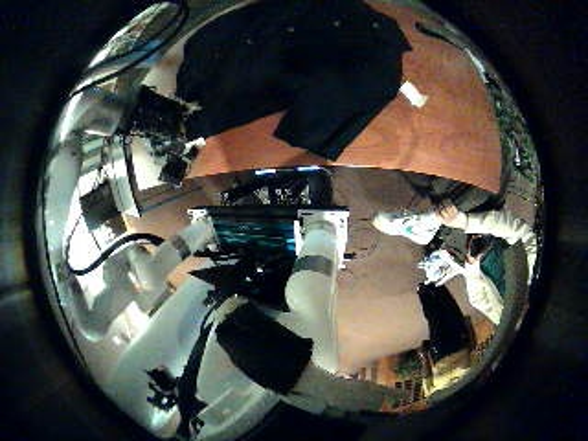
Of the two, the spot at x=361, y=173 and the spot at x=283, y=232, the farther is the spot at x=361, y=173.
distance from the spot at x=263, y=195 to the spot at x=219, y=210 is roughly 353mm
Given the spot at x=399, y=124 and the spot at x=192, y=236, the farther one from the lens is the spot at x=192, y=236.
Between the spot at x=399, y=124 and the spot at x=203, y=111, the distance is 441mm.
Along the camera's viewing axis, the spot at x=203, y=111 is 262mm out.
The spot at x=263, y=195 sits 779mm from the camera.
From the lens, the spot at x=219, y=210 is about 455mm away.
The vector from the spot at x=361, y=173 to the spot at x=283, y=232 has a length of 783mm.
